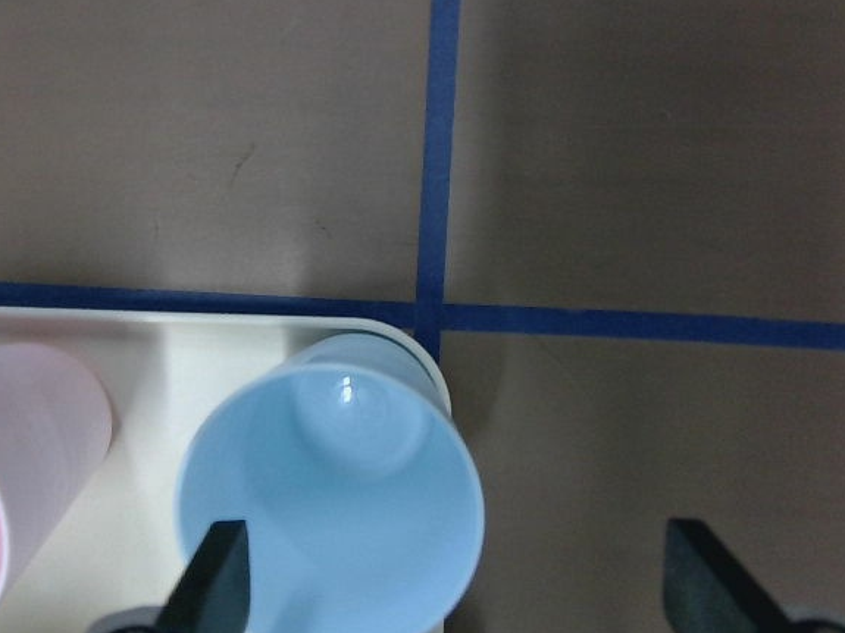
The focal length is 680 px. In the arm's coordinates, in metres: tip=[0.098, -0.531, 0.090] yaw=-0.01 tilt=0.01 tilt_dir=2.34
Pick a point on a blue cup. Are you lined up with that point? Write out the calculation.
Blue cup: pixel (334, 505)
Where the gripper would land: (460, 508)
Gap right in the picture ≈ -0.040 m
Gap up in the picture ≈ -0.023 m
Picture right, in the arm's axes = (cos(yaw), sin(yaw)) = (cos(-0.01), sin(-0.01)) = (1.000, -0.010)
Picture up, in the arm's axes = (-sin(yaw), cos(yaw)) = (0.010, 1.000)
Move = gap right · picture right + gap up · picture up = -0.040 · (1.000, -0.010) + (-0.023) · (0.010, 1.000) = (-0.040, -0.023) m
Goal = tip + move = (0.098, -0.531) + (-0.040, -0.023) = (0.058, -0.554) m
Length of the move = √((-0.040)² + (-0.023)²) = 0.046 m
Lined up (within 0.02 m)? 0.046 ≥ 0.02, so no
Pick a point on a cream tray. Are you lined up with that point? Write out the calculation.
Cream tray: pixel (174, 351)
Where the gripper would land: (460, 508)
Gap right in the picture ≈ -0.099 m
Gap up in the picture ≈ 0.027 m
Picture right, in the arm's axes = (cos(yaw), sin(yaw)) = (cos(-0.01), sin(-0.01)) = (1.000, -0.010)
Picture up, in the arm's axes = (-sin(yaw), cos(yaw)) = (0.010, 1.000)
Move = gap right · picture right + gap up · picture up = -0.099 · (1.000, -0.010) + 0.027 · (0.010, 1.000) = (-0.099, 0.028) m
Goal = tip + move = (0.098, -0.531) + (-0.099, 0.028) = (-0.001, -0.503) m
Length of the move = √((-0.099)² + 0.028²) = 0.103 m
Lined up (within 0.02 m)? 0.103 ≥ 0.02, so no
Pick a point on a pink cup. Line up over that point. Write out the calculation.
Pink cup: pixel (3, 450)
Where the gripper would land: (460, 508)
Gap right in the picture ≈ -0.118 m
Gap up in the picture ≈ 0.016 m
Picture right, in the arm's axes = (cos(yaw), sin(yaw)) = (cos(-0.01), sin(-0.01)) = (1.000, -0.010)
Picture up, in the arm's axes = (-sin(yaw), cos(yaw)) = (0.010, 1.000)
Move = gap right · picture right + gap up · picture up = -0.118 · (1.000, -0.010) + 0.016 · (0.010, 1.000) = (-0.118, 0.017) m
Goal = tip + move = (0.098, -0.531) + (-0.118, 0.017) = (-0.020, -0.514) m
Length of the move = √((-0.118)² + 0.017²) = 0.119 m
Lined up before the move (within 0.02 m)? 0.119 ≥ 0.02, so no
